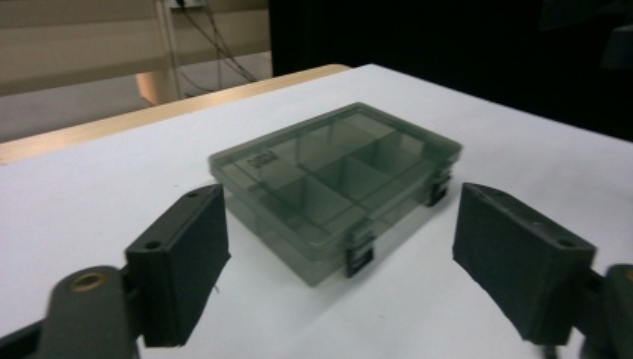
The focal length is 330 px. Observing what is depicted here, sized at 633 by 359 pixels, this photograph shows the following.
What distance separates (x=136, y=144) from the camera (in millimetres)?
364

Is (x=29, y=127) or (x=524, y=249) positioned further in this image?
(x=29, y=127)

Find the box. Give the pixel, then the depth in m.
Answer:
(336, 180), 0.296 m

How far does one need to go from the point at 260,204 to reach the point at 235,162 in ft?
0.21

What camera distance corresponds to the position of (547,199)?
326 mm

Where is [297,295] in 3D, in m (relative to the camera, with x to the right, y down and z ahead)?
(-0.013, 0.079, 0.220)

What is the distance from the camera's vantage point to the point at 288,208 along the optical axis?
8.96 inches

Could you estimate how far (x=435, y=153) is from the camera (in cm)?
29.9

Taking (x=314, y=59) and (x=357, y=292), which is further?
(x=314, y=59)

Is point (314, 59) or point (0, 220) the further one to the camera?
point (314, 59)

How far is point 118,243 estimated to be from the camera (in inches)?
9.69

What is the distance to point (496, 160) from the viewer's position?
1.252 ft

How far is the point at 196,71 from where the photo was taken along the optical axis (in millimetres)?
2260

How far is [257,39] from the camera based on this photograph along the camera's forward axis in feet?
5.67

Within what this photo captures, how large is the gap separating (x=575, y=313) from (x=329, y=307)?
0.16 metres

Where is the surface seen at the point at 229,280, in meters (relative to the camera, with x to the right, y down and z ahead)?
(-0.061, 0.070, 0.227)

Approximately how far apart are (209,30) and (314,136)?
4.949ft

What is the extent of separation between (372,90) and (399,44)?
23.56 inches
